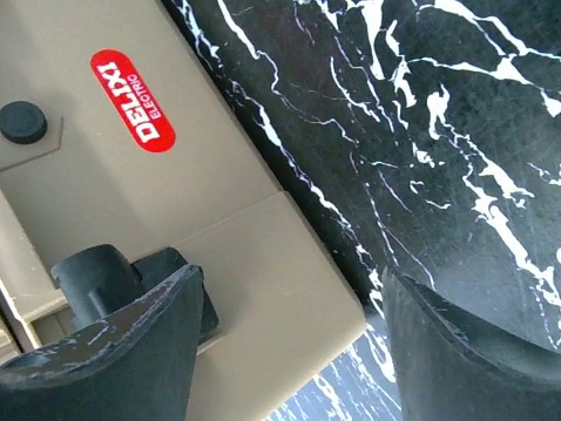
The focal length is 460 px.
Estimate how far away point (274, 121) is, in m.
0.30
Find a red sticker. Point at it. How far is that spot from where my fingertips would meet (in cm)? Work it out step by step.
Where the fingertips would meet: pixel (294, 277), depth: about 14.9 cm
Red sticker: pixel (132, 101), depth: about 28.6 cm
Forward = object depth - fingertip depth = 28.6 - 14.9 = 13.7 cm
Right of the fingertips: about -10.3 cm
Down from the fingertips: about -9.2 cm
Straight-line distance = sqrt(forward^2 + right^2 + down^2) = sqrt(13.7^2 + (-10.3)^2 + (-9.2)^2) = 19.5 cm
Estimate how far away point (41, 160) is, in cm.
25.3
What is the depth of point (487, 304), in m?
0.22
